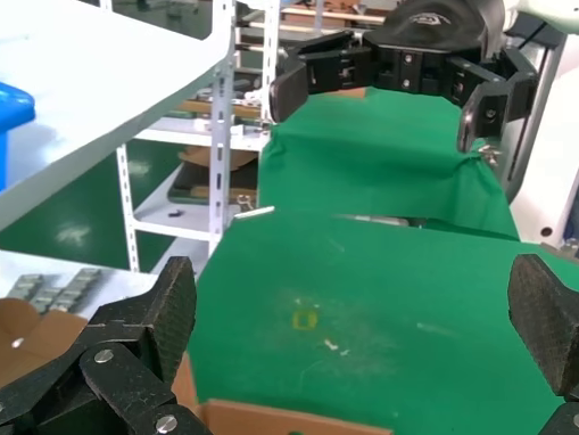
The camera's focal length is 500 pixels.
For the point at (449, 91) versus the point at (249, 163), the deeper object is the point at (249, 163).
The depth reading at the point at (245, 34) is 2.61 m.
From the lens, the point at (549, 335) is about 0.13 m away.
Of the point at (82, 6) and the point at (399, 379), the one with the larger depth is the point at (82, 6).
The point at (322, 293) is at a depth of 0.70 m.
